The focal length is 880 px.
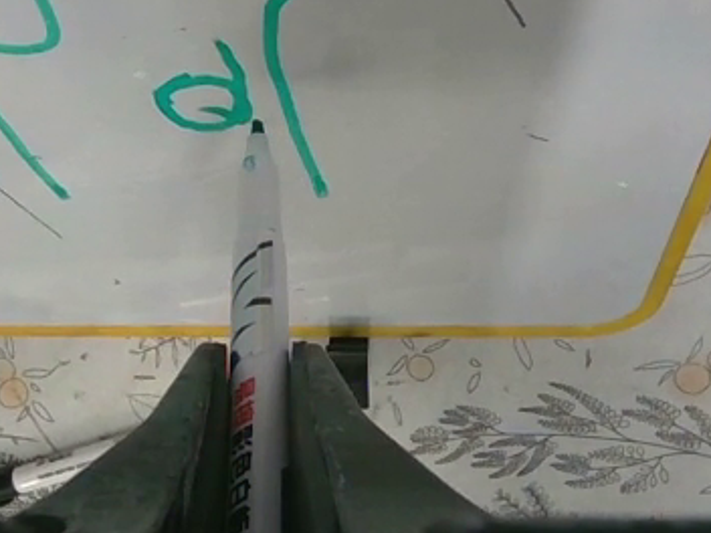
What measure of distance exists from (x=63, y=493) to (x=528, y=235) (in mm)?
178

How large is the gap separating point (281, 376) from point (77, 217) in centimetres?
12.6

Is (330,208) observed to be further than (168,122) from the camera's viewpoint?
Yes

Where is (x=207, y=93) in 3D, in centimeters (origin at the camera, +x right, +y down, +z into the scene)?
(-3.4, -3.9, 19.6)

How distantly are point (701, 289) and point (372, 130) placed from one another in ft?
0.487

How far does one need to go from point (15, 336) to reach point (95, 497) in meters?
0.240

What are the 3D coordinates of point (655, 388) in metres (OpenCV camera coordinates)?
(0.099, 0.041, 0.304)

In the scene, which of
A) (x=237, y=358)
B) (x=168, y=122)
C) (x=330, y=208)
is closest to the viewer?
(x=237, y=358)

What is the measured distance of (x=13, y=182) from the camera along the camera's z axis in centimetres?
22.5

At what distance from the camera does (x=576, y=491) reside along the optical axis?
0.310m

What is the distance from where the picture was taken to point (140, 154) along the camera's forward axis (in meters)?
0.215

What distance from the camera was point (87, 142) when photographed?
8.30 inches

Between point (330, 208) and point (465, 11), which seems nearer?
point (465, 11)

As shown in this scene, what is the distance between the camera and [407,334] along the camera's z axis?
294 mm

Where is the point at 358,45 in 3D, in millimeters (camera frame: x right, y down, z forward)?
(0, -47, 185)

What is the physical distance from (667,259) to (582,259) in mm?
23

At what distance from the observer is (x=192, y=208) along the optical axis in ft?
0.766

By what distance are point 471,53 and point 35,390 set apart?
0.216 metres

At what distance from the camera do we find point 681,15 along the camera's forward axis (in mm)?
178

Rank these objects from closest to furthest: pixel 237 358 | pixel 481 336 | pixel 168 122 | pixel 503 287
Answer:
pixel 237 358 < pixel 168 122 < pixel 503 287 < pixel 481 336

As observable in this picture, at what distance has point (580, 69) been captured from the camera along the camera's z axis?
7.48 inches

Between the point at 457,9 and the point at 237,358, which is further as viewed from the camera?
the point at 457,9

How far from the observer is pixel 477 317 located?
283 mm
